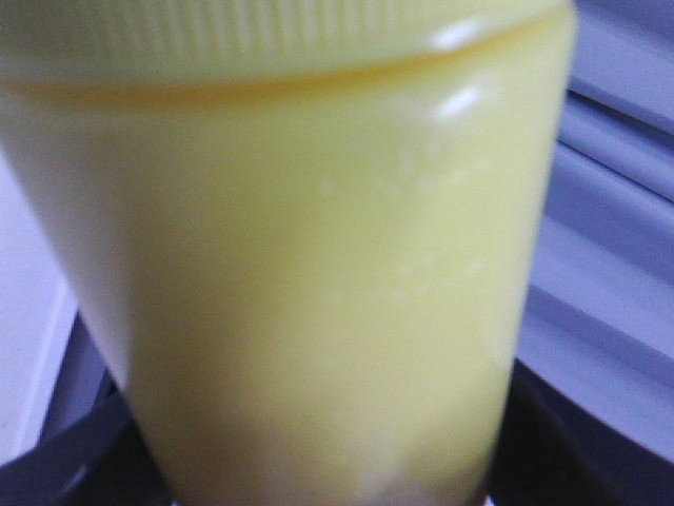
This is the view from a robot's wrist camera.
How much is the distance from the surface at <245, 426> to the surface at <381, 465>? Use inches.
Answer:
I get 0.7 in.
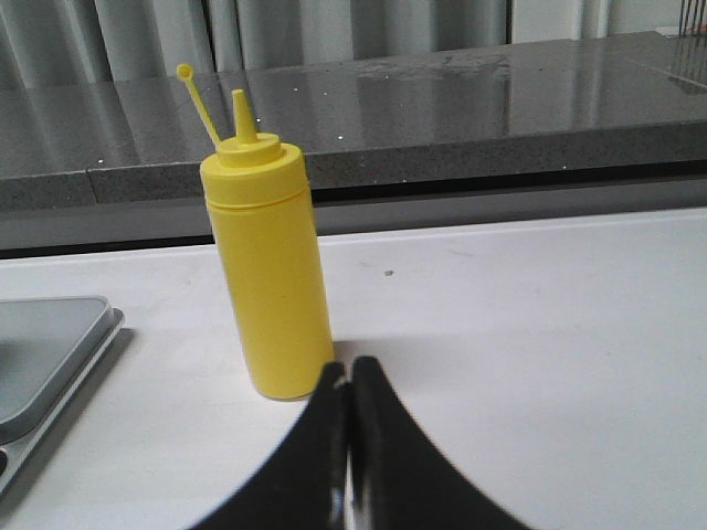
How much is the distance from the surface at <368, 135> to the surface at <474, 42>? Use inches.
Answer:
I get 24.6 in.
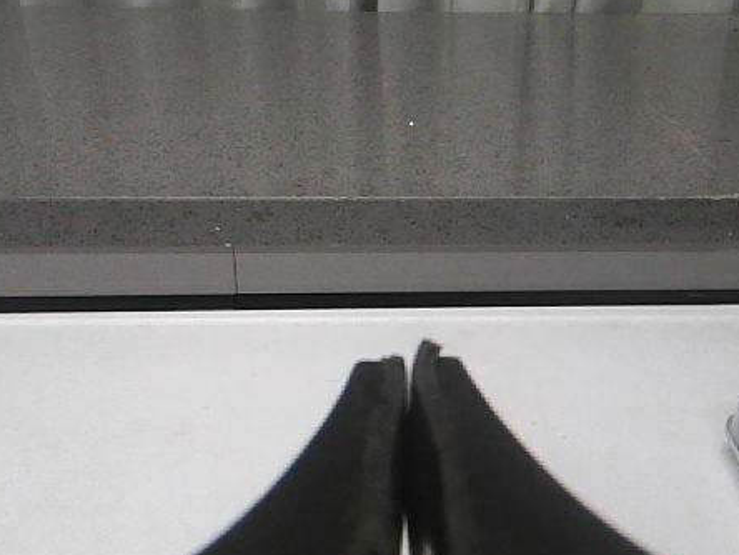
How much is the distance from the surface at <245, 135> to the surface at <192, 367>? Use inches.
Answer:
I get 8.7 in.
